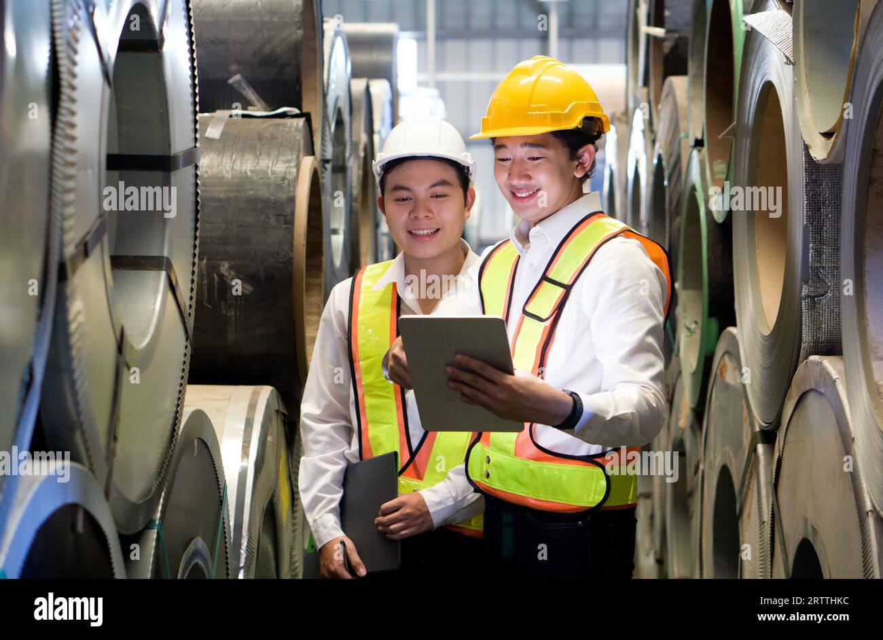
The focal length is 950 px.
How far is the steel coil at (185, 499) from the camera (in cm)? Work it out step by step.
Edges: (189, 410), (188, 578)
Physical span ≈ 36.6 cm
Span in the image = sqrt((189 - 188)^2 + (578 - 410)^2) = 168 px
Depth = focal length * physical span / span in the image = 950 * 36.6 / 168 = 207.0 cm
